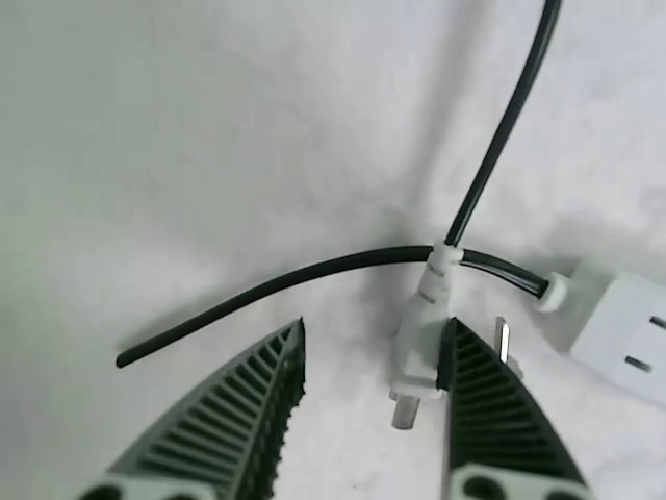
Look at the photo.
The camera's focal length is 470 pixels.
Say the depth of point (x=587, y=220).
Options: 243 millimetres | 131 millimetres
Answer: 131 millimetres
What's the distance to point (x=193, y=36) from the camera position?
Options: 118 millimetres | 64 millimetres
Answer: 118 millimetres
I'd like to know the distance between point (x=193, y=36) and point (x=343, y=436).
Options: 224 millimetres | 124 millimetres
Answer: 124 millimetres
Is it the case that point (x=37, y=67) lies farther from the camera than point (x=343, y=436)?
Options: Yes | No
Answer: No
depth of point (x=661, y=315)
Options: 188 millimetres | 76 millimetres | 119 millimetres
Answer: 119 millimetres
I want to know how far point (x=55, y=98) is from the camera.
Options: 183 millimetres | 81 millimetres | 122 millimetres | 54 millimetres
Answer: 122 millimetres
How far from the camera would you say point (x=584, y=216) is?
Options: 70 millimetres | 455 millimetres | 131 millimetres | 244 millimetres
Answer: 131 millimetres
How far from point (x=661, y=315) is point (x=587, y=220)?
Options: 85 millimetres | 51 millimetres | 30 millimetres
Answer: 30 millimetres
